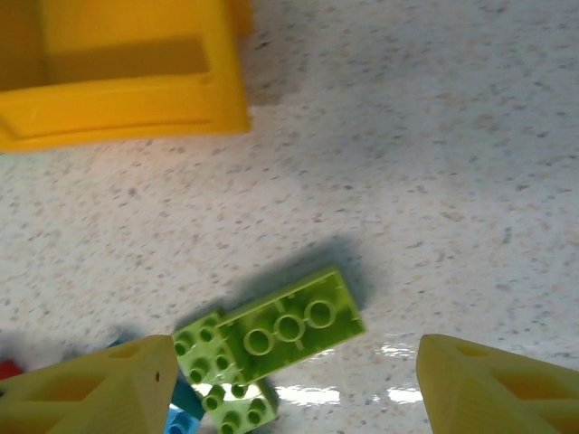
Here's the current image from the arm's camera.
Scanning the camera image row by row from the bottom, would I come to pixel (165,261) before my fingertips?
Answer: Nope.
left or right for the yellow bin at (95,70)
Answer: The answer is left.
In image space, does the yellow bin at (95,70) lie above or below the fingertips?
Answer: The yellow bin at (95,70) appears above the fingertips in the image.
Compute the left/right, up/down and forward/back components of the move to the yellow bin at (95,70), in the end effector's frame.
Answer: Move the gripper 10.3 cm to the left, 6.2 cm up and 12.9 cm forward.
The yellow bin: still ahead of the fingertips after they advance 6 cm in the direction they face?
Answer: yep
